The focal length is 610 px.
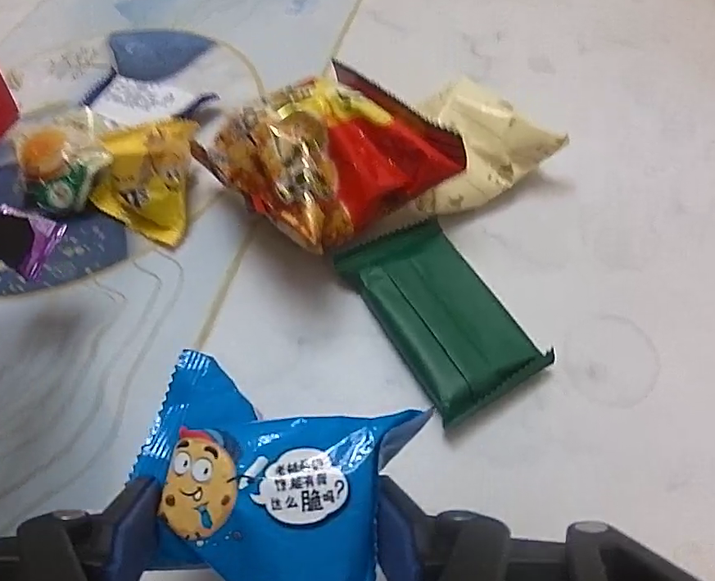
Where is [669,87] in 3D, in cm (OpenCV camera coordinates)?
(21.4, -13.9, 35.8)

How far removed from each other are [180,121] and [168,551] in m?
0.224

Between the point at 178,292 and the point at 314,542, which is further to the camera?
the point at 178,292

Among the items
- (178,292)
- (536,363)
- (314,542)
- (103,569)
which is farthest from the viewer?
(178,292)

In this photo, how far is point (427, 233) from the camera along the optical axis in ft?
0.883

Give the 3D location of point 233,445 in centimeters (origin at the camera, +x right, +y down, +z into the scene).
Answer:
(-2.7, 3.3, 12.7)

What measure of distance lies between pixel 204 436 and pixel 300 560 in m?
0.034

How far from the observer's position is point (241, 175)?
25.4 centimetres

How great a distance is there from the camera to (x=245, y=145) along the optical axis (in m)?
0.247

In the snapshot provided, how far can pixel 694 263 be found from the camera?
27.3cm

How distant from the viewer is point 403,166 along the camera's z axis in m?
0.251

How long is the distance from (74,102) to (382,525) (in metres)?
0.351

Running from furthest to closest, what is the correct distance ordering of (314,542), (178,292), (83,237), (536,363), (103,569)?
(83,237) > (178,292) > (536,363) > (314,542) > (103,569)

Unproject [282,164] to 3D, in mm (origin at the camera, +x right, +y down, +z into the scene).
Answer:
(-29, -50, 237)

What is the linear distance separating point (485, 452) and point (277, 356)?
0.092 meters

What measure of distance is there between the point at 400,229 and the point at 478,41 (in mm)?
191

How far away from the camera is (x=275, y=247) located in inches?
10.97

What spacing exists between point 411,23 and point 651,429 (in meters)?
0.302

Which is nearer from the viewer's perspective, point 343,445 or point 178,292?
point 343,445

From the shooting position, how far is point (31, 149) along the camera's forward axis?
11.15 inches

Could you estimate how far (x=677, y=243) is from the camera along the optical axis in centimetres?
28.0

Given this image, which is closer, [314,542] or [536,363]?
[314,542]

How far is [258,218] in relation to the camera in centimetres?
28.9
